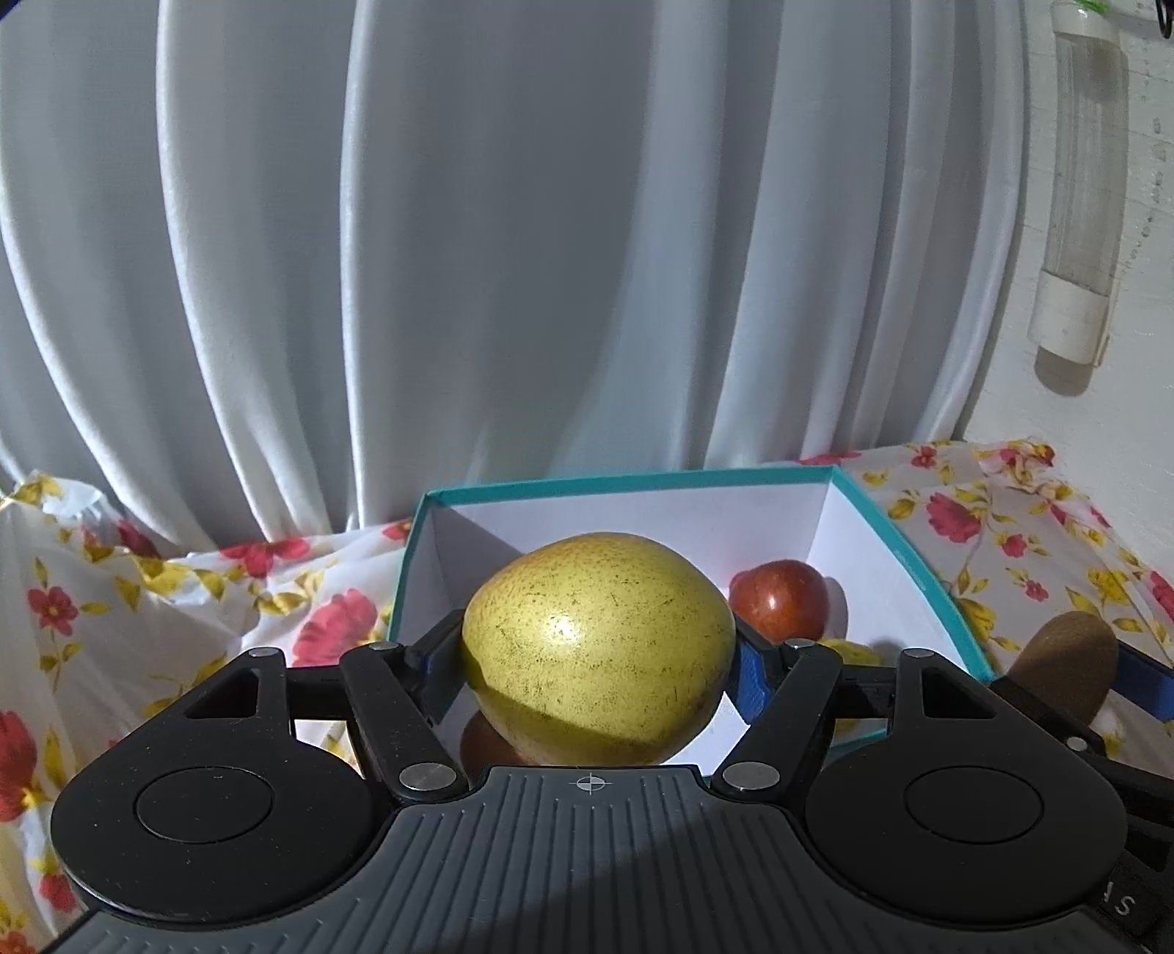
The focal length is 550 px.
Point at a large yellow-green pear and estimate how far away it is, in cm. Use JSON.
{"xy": [601, 643], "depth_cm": 10.2}
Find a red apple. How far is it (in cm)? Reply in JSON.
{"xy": [780, 597], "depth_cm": 32.0}
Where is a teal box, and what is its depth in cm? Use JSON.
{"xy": [731, 521], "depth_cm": 38.0}
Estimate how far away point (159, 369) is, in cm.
35.8
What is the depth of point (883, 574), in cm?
31.1
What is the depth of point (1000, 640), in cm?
34.5
